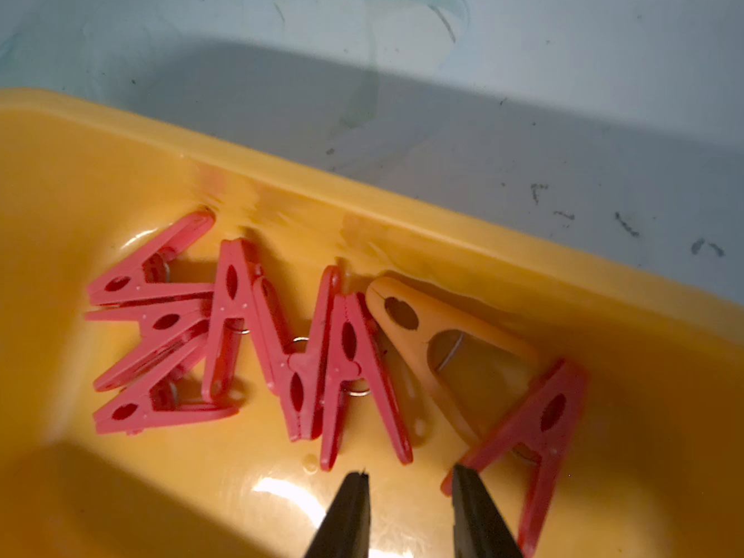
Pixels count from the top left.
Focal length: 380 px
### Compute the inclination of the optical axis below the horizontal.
74 degrees.

